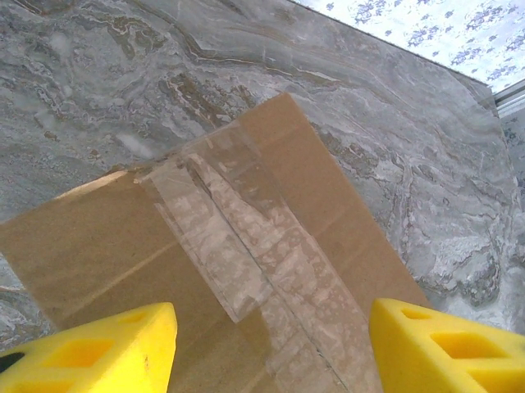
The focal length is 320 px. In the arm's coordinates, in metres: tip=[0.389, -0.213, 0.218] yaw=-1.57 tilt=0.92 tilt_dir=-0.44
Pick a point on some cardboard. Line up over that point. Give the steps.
Cardboard: pixel (252, 235)
Going straight down, the gripper lands at: (228, 317)
Gap right in the picture ~ 0.007 m
Gap up in the picture ~ 0.032 m
Picture right, in the arm's axes = (cos(yaw), sin(yaw)) = (cos(-1.57), sin(-1.57)) = (0.001, -1.000)
Picture up, in the arm's axes = (-sin(yaw), cos(yaw)) = (1.000, 0.001)
Move = gap right * picture right + gap up * picture up = 0.007 * (0.001, -1.000) + 0.032 * (1.000, 0.001) = (0.032, -0.007) m
Goal = tip + move = (0.389, -0.213) + (0.032, -0.007) = (0.421, -0.220) m
Length of the move = sqrt(0.032**2 + (-0.007)**2) = 0.033 m
Lined up already (within 0.02 m)? 0.033 >= 0.02, so no
